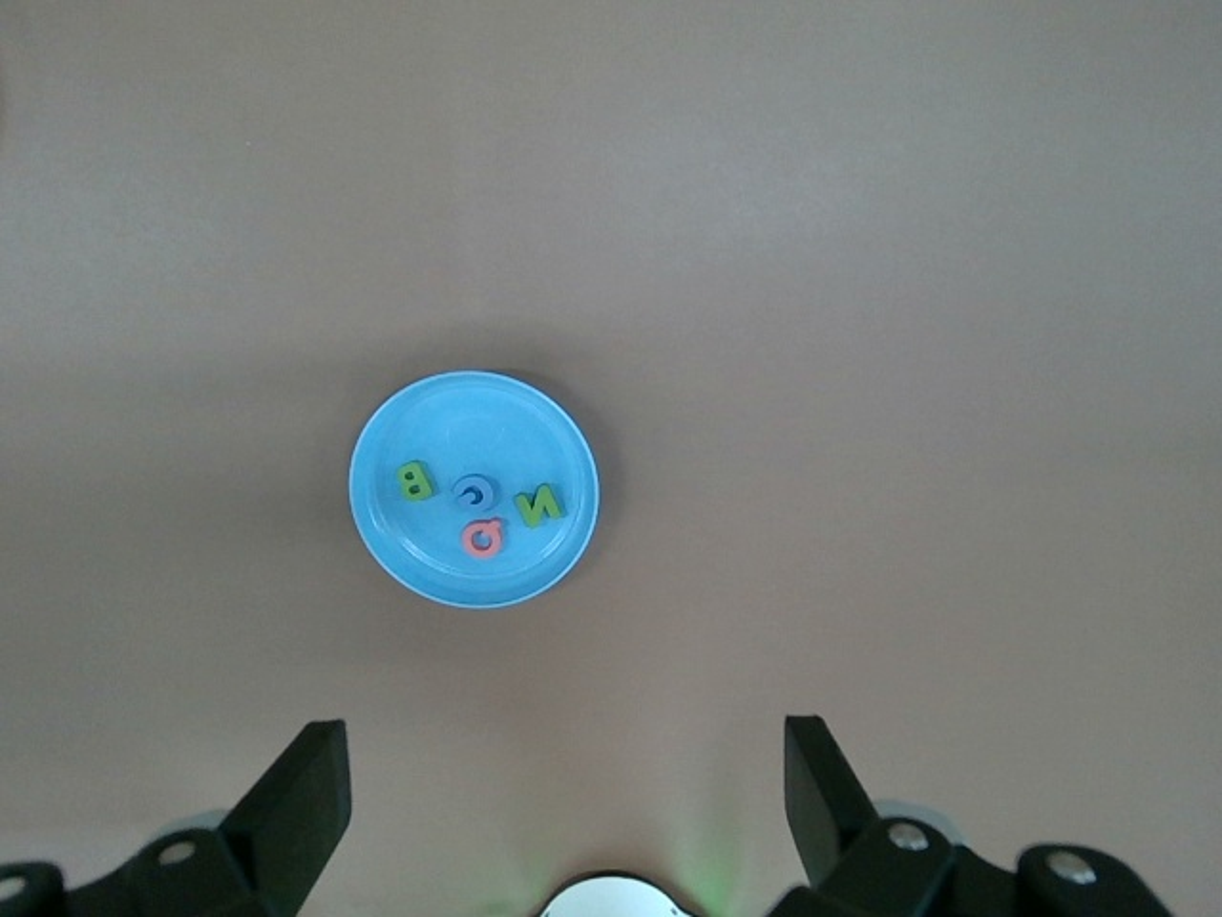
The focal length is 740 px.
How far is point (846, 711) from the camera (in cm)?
66.8
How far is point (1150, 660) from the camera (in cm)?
65.4
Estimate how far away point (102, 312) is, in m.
0.575
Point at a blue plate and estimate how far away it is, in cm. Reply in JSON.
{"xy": [472, 478], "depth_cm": 60.1}
